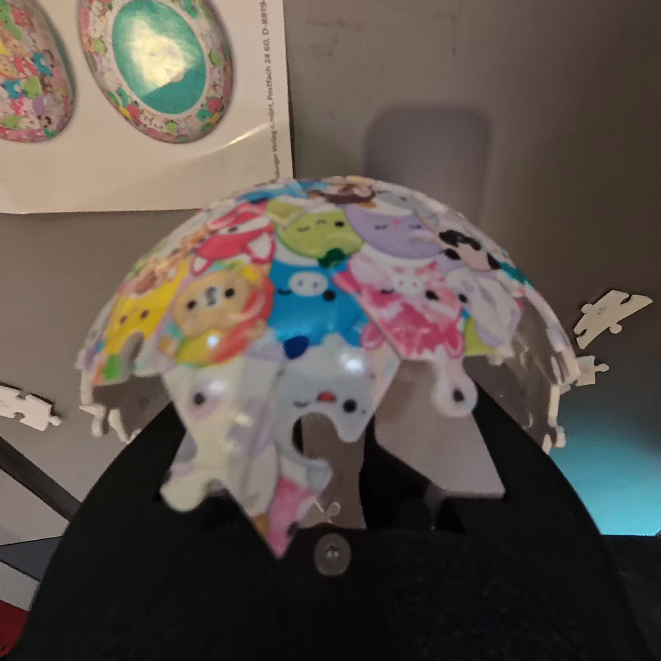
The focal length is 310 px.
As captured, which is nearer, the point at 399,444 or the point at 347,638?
the point at 347,638

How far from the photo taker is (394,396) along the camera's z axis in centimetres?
7.3

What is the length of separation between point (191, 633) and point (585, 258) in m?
0.20

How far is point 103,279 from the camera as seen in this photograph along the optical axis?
14.4 cm

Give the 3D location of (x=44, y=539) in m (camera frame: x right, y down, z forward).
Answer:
(-0.051, 0.037, 0.054)

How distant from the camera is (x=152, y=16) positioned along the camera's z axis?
0.326ft

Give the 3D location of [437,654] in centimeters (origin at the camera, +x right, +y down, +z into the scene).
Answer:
(1.4, 4.2, 3.8)

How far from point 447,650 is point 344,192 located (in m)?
0.07

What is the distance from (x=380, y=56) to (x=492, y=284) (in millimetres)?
104

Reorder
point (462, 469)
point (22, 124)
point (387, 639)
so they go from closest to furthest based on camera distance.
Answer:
point (387, 639) → point (462, 469) → point (22, 124)

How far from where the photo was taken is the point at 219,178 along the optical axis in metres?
0.12

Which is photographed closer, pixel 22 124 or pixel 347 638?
pixel 347 638

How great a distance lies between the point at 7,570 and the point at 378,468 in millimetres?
423

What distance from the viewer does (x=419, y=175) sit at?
0.420 feet

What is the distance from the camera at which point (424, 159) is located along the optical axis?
0.410ft

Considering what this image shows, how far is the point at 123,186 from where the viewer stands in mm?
123

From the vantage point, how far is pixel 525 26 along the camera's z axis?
0.344 ft

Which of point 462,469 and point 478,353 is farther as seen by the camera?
point 462,469

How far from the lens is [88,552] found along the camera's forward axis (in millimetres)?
53

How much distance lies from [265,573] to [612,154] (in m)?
0.19

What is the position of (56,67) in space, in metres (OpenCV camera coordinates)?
(-0.088, -0.084, 0.104)

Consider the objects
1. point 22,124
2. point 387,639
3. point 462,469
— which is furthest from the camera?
point 22,124

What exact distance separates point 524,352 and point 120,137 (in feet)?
0.49
